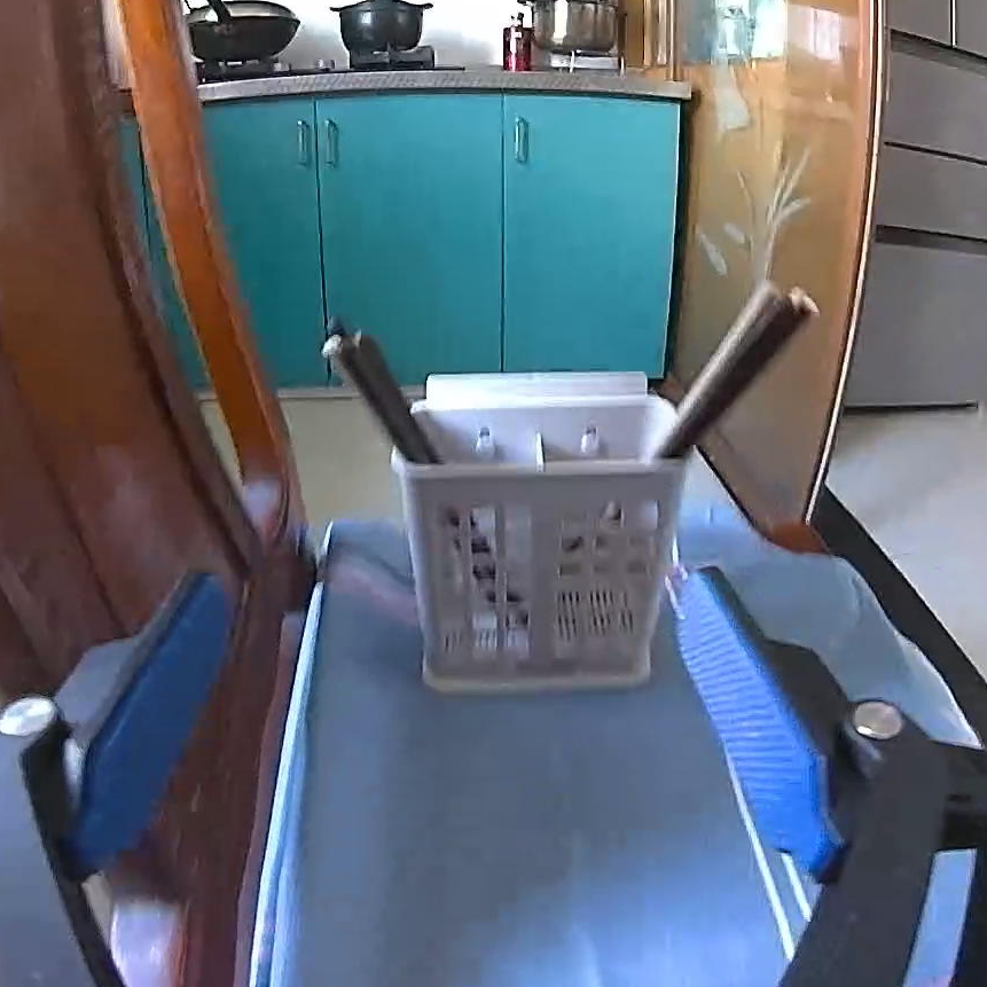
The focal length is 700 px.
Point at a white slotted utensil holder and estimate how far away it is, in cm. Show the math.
Pixel: (539, 569)
Edges: (409, 534), (674, 530)
Size in the image = sqrt((674 - 409)**2 + (534 - 530)**2) = 265 px
Actual size ~ 13.4 cm
Depth = focal length * actual size / size in the image = 700 * 13.4 / 265 = 35.4 cm
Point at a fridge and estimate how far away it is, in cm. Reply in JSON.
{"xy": [953, 93], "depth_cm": 135.1}
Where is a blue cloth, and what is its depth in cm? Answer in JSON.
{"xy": [512, 860], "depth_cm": 27.6}
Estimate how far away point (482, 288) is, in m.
1.696
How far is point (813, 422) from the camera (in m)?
1.074
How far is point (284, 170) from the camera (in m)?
1.549
